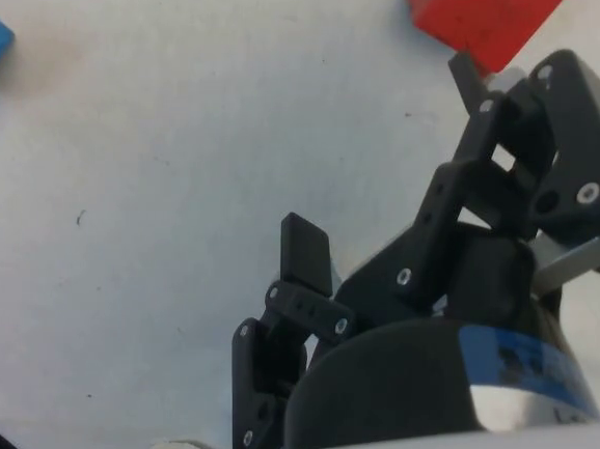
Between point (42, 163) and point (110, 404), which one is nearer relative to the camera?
point (42, 163)

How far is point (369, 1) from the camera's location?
0.324 m

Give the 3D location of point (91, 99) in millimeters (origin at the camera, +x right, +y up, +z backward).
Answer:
(-119, 72, -367)

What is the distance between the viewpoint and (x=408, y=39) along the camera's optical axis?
0.337 meters

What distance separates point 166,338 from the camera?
50.8 centimetres

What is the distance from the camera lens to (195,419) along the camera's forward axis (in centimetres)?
58.4

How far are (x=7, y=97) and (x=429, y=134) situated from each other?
0.245m

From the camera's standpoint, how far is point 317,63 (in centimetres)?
34.7

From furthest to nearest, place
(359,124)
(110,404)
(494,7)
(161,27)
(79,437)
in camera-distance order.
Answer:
(79,437), (110,404), (359,124), (161,27), (494,7)

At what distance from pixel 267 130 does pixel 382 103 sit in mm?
69

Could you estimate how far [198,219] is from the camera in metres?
0.423

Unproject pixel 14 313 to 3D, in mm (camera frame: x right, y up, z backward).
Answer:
(-222, -69, -494)

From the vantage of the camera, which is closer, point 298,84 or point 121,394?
point 298,84

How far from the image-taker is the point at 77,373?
544 millimetres

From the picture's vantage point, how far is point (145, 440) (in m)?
0.611

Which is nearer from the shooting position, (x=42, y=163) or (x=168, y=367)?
(x=42, y=163)

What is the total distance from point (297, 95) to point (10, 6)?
15.6 cm

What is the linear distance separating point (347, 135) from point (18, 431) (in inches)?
17.87

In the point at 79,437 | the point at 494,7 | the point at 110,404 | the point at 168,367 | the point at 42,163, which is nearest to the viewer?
the point at 494,7

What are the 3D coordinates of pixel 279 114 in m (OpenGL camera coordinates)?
(-0.012, 0.064, -0.369)

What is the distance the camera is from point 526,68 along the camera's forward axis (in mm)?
345

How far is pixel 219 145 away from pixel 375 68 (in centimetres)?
10.4

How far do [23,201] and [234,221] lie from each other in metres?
0.138
